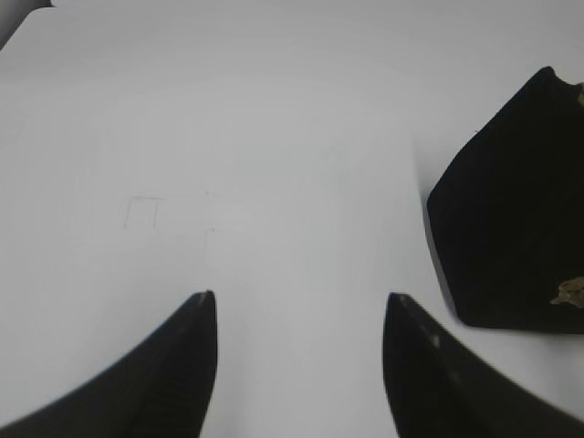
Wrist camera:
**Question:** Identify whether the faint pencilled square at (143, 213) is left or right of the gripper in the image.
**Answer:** left

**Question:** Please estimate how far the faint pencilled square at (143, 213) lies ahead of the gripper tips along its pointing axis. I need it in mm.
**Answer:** 210 millimetres

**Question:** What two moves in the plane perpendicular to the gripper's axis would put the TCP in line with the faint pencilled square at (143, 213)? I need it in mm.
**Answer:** left by 116 millimetres / down by 50 millimetres

